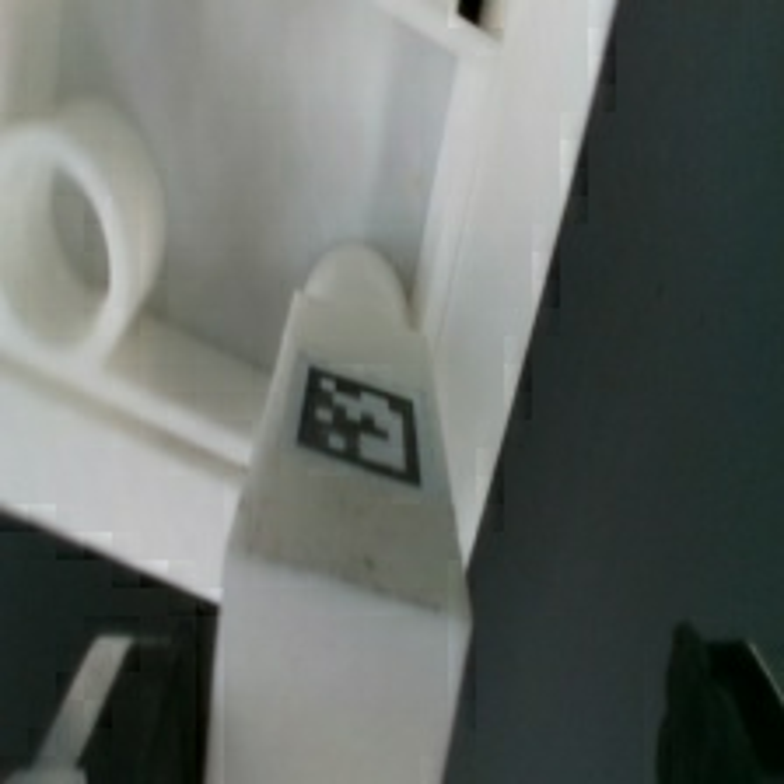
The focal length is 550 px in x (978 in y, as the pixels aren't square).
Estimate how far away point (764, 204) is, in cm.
15.6
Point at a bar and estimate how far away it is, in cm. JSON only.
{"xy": [351, 456], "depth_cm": 8.7}
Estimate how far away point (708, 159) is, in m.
0.15
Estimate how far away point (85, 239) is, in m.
0.15
